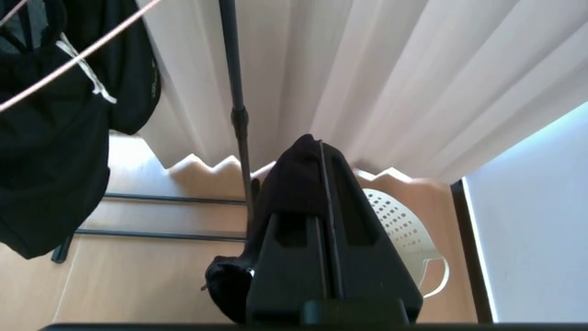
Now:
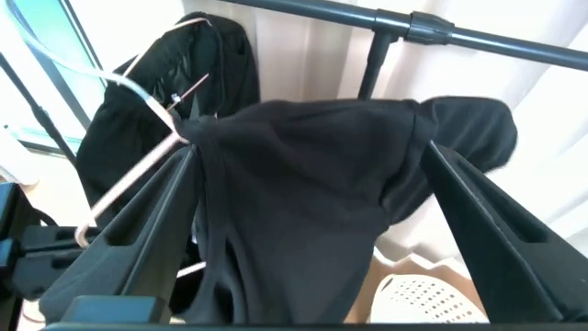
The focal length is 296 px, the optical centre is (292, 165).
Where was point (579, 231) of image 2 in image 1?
[498, 125]
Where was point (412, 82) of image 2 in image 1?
out of view
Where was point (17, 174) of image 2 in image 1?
out of view
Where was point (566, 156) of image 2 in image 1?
[483, 49]
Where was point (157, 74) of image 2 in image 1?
out of view
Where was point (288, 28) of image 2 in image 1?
out of view
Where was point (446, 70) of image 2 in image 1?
out of view
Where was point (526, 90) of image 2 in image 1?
out of view
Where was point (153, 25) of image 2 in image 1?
out of view
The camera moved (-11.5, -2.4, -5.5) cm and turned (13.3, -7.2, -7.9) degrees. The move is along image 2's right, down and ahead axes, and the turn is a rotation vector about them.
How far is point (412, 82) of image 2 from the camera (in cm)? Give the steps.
In image 1: out of view, so can't triangulate
Depth by eye ≈ 66.5 cm
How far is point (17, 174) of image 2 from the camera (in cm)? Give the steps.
In image 1: out of view, so can't triangulate
Depth by eye ≈ 121.1 cm
